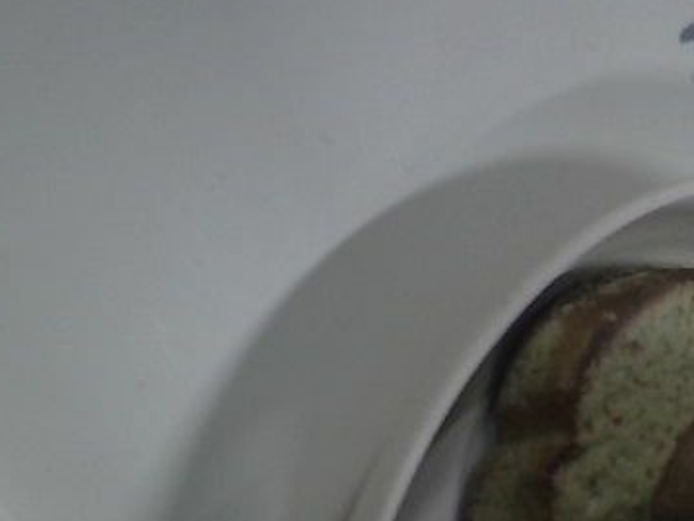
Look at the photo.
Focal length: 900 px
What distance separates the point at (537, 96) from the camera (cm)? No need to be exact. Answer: 19 cm.
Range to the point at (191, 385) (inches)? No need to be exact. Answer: Estimated at 6 in.
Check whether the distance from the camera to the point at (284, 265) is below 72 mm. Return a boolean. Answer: False
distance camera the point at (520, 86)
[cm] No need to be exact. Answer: I'd say 18 cm.
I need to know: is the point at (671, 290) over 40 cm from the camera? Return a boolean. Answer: False
